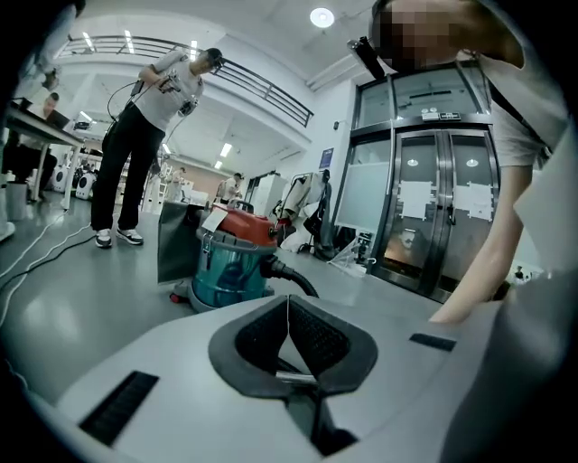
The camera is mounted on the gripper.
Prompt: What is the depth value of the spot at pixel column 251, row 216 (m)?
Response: 0.450

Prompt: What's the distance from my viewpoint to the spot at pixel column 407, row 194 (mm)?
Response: 1628

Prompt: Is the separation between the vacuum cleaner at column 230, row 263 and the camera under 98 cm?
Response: yep

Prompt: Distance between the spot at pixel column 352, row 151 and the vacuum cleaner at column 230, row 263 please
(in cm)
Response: 325.6

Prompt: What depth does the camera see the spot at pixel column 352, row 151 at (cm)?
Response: 259.2

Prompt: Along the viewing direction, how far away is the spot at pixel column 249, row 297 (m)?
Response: 0.452

